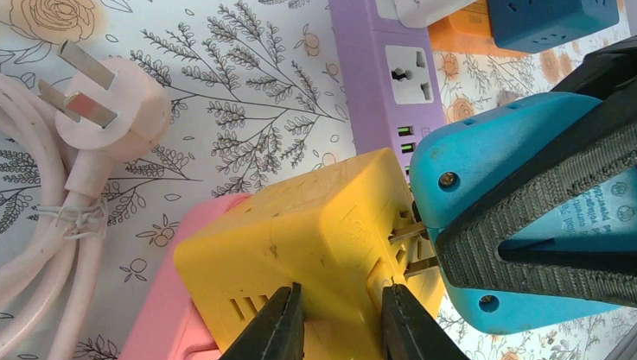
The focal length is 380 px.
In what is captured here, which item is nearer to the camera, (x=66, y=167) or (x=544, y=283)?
(x=544, y=283)

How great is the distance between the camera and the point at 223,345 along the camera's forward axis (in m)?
0.11

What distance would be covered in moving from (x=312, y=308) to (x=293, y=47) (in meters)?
0.15

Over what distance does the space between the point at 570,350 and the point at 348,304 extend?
36.6 centimetres

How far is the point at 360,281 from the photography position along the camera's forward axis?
0.307 feet

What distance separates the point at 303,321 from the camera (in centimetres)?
9.6

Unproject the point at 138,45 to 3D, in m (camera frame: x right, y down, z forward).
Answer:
(-0.078, -0.059, 0.164)

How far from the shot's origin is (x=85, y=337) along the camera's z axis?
145mm

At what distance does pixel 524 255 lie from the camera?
0.10 metres

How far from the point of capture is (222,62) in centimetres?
18.4

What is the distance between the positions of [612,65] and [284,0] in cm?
16.2

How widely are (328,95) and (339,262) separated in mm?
145

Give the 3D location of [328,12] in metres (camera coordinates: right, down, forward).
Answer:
(0.006, -0.101, 0.223)

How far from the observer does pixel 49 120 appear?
0.14 m

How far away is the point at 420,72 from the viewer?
217 mm

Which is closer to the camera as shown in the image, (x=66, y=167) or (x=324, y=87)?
(x=66, y=167)

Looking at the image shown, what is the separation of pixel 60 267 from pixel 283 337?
0.11 meters

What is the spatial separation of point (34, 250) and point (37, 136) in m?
0.04

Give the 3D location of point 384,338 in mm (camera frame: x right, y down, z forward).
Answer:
(16, 40, 93)

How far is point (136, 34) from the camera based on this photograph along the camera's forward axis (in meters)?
0.16

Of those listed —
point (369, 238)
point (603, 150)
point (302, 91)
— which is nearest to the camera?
point (603, 150)

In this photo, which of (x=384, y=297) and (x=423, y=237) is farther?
(x=423, y=237)

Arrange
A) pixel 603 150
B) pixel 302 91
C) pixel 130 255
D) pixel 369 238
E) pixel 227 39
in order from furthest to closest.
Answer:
pixel 302 91 > pixel 227 39 > pixel 130 255 > pixel 369 238 > pixel 603 150
